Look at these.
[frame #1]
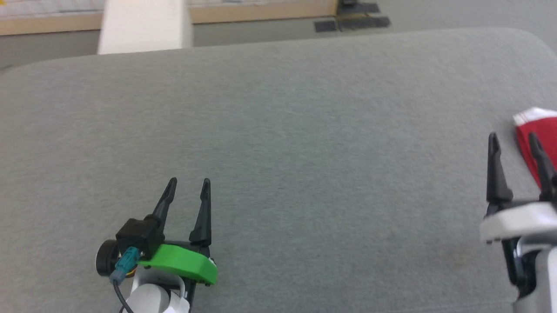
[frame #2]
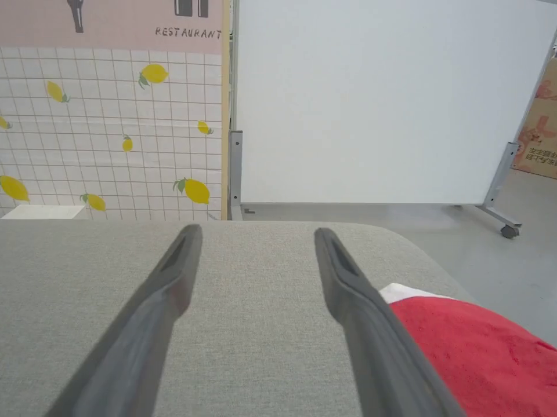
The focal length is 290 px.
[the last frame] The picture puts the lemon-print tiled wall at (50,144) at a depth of 798 mm.
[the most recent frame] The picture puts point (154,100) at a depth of 797 mm.
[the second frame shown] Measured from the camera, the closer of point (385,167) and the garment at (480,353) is the garment at (480,353).
